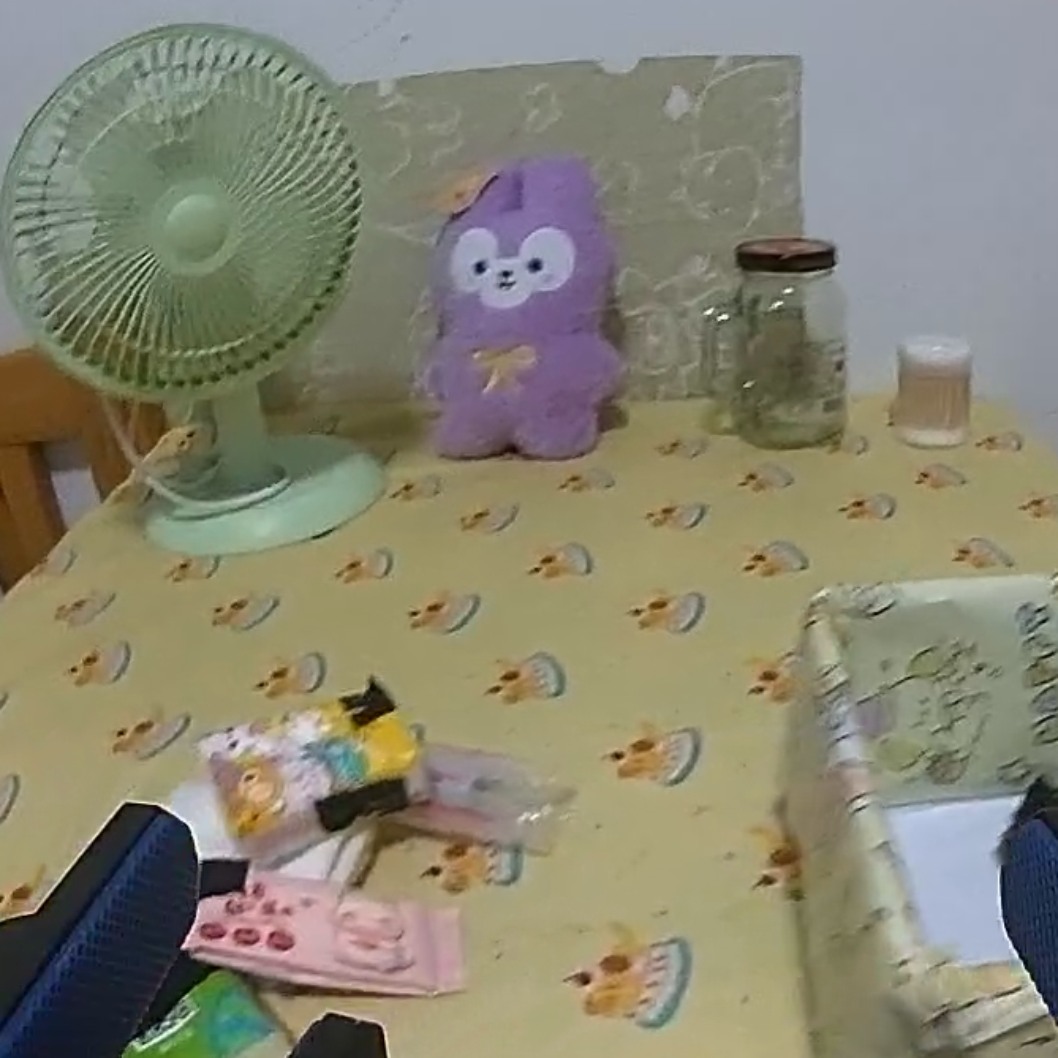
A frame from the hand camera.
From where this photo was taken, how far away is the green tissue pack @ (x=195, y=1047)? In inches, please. It's roughly 9.3 in from the lens.
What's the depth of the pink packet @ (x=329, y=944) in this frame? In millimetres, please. That's 275 mm.
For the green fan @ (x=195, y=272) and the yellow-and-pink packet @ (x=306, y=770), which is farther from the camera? The green fan is the more distant one.
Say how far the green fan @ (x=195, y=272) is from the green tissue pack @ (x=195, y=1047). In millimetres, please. That's roughly 388 mm.
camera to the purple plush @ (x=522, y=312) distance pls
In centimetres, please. Around 66.3 cm.
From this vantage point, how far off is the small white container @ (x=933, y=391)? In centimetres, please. Depth: 65.8 cm.
